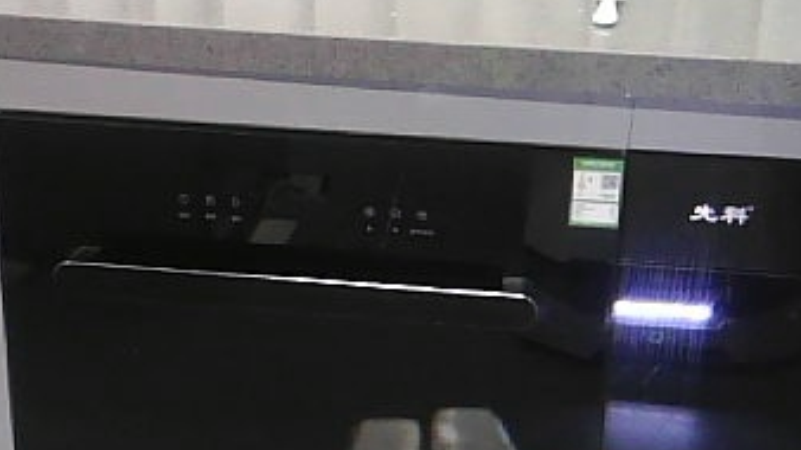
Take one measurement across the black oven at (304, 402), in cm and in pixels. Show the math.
True size ≈ 57.4 cm
Opposite edges: (12, 384), (601, 421)
Size in the image = √((601 − 12)² + (421 − 384)²) = 590 px
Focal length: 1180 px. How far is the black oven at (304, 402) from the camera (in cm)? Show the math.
Distance = focal length × true size ÷ size in the image = 1180 × 57.4 ÷ 590 = 114.8 cm
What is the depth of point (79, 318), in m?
1.138
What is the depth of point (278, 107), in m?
1.055
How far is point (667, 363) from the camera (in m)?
1.101
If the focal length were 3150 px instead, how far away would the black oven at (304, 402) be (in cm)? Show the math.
Distance = focal length × true size ÷ size in the image = 3150 × 57.4 ÷ 590 = 306.5 cm
